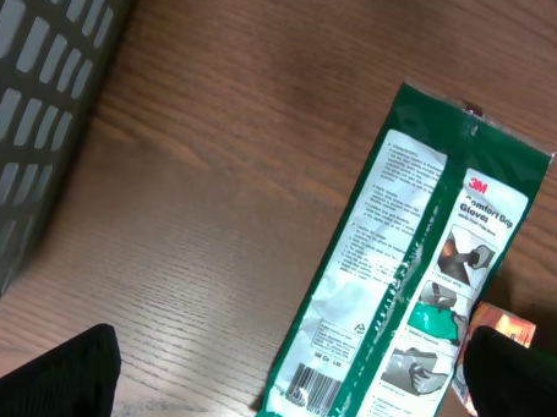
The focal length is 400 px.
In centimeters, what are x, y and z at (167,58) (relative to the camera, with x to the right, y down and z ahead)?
(-8.6, -11.7, 30.9)

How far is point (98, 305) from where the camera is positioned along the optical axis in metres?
0.314

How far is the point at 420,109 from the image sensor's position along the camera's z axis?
314mm

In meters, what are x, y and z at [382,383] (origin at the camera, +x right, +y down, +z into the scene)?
(0.081, 0.136, 0.306)

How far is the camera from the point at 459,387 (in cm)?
29.9

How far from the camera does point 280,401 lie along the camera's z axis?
1.010 feet

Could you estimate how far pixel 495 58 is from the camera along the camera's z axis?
1.040ft

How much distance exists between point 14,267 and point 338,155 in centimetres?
24.4

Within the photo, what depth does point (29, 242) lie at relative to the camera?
281 millimetres

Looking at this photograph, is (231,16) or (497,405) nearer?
(497,405)

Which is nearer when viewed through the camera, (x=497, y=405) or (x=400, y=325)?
(x=497, y=405)

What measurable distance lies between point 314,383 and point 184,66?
265 mm

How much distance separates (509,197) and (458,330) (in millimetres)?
114

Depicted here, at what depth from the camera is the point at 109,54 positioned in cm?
30.0

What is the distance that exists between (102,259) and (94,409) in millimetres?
244

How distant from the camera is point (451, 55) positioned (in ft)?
1.036

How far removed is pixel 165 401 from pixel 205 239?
0.134m

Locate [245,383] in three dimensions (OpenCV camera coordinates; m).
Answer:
(-0.026, 0.140, 0.319)

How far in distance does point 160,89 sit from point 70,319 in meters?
0.193

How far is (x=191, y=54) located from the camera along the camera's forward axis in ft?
1.015
